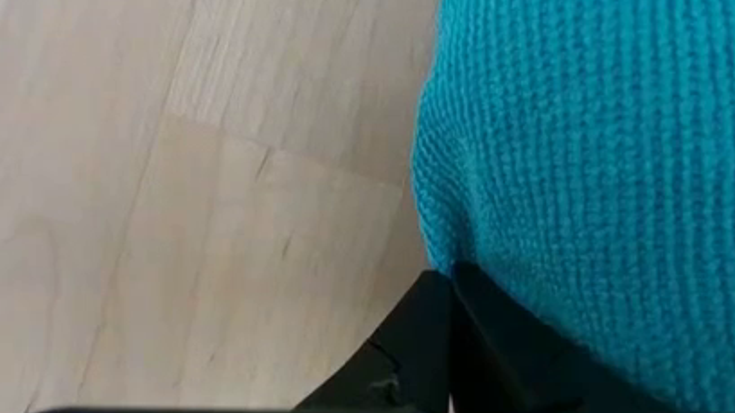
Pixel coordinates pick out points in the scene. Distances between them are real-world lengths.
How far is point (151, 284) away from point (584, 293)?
0.072 meters

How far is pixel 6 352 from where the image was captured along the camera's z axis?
4.19 inches

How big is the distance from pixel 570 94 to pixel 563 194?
15 millimetres

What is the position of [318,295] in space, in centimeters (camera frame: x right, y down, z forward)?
(-0.8, 1.6, 10.3)

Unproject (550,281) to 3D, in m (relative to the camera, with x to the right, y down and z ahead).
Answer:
(0.027, 0.011, 0.085)

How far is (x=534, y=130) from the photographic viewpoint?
86 mm

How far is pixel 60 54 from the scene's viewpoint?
0.101m

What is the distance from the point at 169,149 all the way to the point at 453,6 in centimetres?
5.4

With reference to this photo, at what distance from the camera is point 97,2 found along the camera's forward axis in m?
0.100

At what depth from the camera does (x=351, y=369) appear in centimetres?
6.8

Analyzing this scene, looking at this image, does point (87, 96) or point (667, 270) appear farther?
point (87, 96)

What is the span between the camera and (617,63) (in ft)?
0.269

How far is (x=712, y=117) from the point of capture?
0.258ft

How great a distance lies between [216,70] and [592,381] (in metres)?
0.076

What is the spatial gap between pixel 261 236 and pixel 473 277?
3.7 cm

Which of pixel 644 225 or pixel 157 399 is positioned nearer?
pixel 644 225

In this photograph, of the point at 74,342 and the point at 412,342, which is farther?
the point at 74,342

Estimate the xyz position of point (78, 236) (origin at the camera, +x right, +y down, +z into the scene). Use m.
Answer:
(-0.050, 0.005, 0.104)

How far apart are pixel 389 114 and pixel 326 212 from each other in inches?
0.80

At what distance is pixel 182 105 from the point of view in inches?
3.97

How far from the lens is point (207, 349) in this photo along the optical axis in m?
0.105
